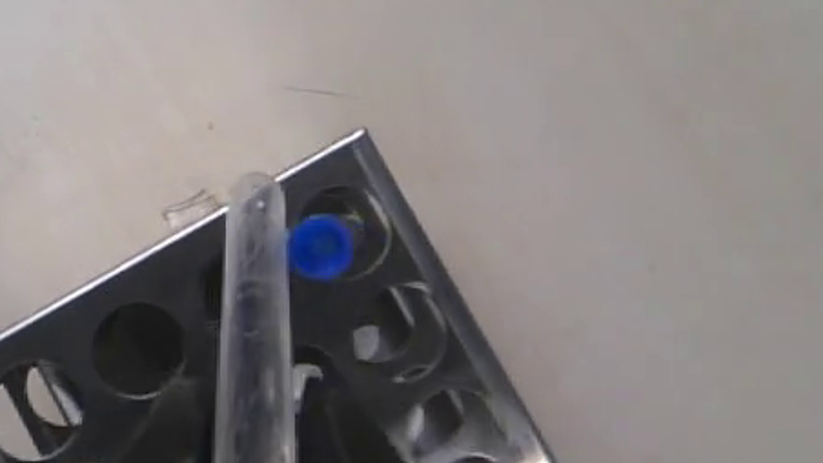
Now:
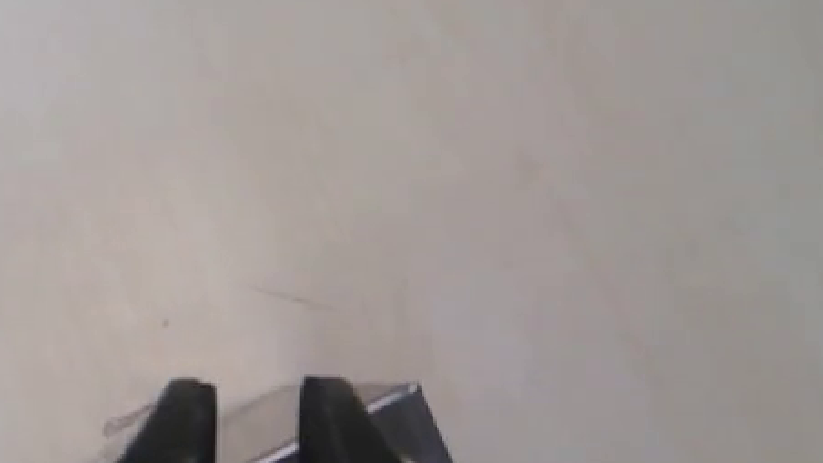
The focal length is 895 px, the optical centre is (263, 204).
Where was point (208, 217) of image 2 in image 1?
[237, 29]
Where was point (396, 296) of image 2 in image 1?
[416, 77]
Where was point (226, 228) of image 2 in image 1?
[254, 37]
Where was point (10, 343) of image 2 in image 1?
[83, 156]
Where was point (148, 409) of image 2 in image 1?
[204, 198]
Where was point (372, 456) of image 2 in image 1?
on the gripper
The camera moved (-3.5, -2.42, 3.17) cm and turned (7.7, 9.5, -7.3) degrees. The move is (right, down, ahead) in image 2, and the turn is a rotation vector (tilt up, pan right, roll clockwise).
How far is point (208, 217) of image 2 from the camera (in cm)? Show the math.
Match in image 1: (237, 29)
Lens distortion: small
Without the rotation = (237, 29) rotated by (-7.7, -9.5, 7.3) degrees = (103, 138)
Shift in x = 103 − 208 = -105 px
Pixels from centre = 103 − 263 = -160 px
Depth = (focal length × move right − pixels from centre × move ahead) / shift = (895 × (-3.5) − (-160) × 3.17) / (-105) = (-3132.5 − (-507.2)) / (-105) = -2625.3 / (-105) = 25.0 cm
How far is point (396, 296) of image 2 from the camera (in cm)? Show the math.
Match in image 1: (416, 77)
Lens distortion: small
Without the rotation = (416, 77) rotated by (-7.7, -9.5, 7.3) degrees = (273, 210)
Shift in x = 273 − 396 = -123 px
Pixels from centre = 273 − 263 = 10 px
Depth = (focal length × move right − pixels from centre × move ahead) / shift = (895 × (-3.5) − 10 × 3.17) / (-123) = (-3132.5 − 31.7) / (-123) = -3164.2 / (-123) = 25.7 cm
